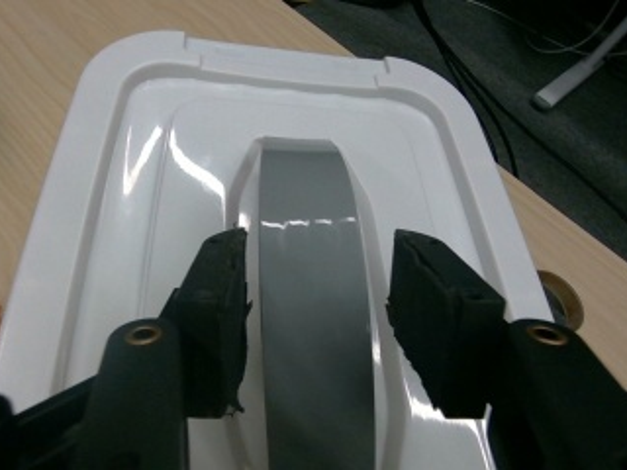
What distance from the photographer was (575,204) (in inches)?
53.30

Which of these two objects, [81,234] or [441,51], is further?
[441,51]

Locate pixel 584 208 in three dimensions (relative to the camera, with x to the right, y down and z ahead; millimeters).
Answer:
(824, -81, 1354)

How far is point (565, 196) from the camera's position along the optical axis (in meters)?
1.359

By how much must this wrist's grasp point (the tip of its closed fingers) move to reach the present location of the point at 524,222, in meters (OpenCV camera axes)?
(0.170, -0.017, 0.246)

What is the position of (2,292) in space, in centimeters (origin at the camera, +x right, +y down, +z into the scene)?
(-17.9, 3.3, 23.1)

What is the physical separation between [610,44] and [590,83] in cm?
14.5

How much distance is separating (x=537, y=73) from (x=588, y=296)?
1607mm

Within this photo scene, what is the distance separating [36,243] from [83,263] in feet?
0.056

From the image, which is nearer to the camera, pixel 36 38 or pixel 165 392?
pixel 165 392

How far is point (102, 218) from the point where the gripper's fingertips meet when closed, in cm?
10.2

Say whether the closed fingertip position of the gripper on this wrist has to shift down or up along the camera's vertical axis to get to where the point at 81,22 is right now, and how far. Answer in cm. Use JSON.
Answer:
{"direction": "up", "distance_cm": 18.9}

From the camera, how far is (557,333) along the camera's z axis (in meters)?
0.070

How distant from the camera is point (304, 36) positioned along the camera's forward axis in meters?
0.409

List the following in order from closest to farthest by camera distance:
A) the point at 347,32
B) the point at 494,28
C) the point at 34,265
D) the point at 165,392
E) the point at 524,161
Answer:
1. the point at 165,392
2. the point at 34,265
3. the point at 524,161
4. the point at 347,32
5. the point at 494,28

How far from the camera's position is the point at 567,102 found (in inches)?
63.41

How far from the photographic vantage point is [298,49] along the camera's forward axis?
1.303 ft

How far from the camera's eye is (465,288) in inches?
3.02

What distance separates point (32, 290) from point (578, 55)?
214.6 centimetres

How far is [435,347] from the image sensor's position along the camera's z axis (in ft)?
0.265

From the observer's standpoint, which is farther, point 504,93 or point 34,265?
point 504,93

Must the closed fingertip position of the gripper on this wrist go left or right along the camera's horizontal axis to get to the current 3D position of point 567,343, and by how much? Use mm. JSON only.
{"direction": "right", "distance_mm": 38}

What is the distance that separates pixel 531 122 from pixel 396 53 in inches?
20.36

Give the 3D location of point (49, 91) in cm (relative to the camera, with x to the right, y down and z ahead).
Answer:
(-20.0, -10.9, 30.7)

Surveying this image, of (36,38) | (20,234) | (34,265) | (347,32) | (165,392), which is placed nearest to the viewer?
(165,392)

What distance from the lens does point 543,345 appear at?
0.067 m

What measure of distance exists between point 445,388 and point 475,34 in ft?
6.253
